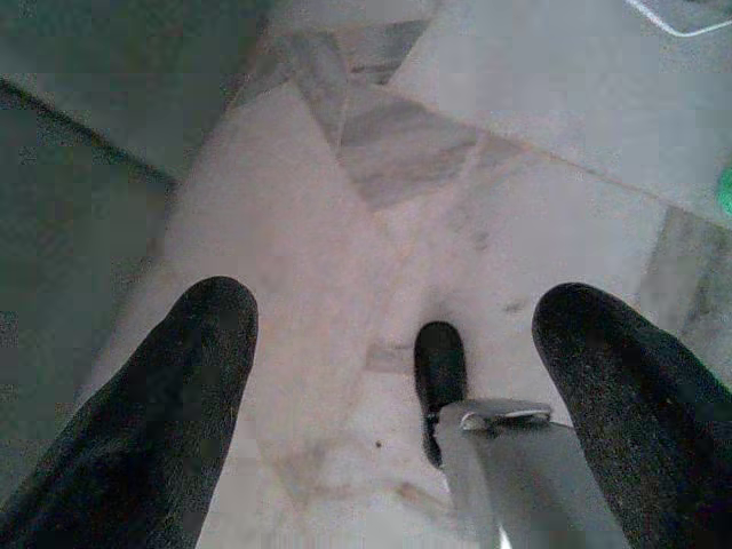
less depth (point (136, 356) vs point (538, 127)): Point (136, 356)
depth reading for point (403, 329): 66.9 centimeters
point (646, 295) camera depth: 65.4 centimeters
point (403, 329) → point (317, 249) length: 17.1 centimeters
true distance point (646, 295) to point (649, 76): 32.0 centimeters
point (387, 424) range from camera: 66.2 centimeters
